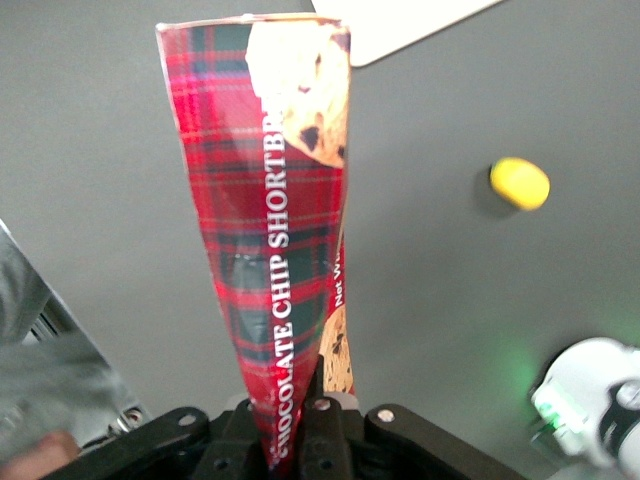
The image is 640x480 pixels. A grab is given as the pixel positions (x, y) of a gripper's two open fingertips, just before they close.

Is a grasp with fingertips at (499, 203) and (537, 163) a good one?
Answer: Yes

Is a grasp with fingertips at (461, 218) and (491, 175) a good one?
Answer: No

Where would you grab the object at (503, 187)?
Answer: [[498, 201], [531, 160]]

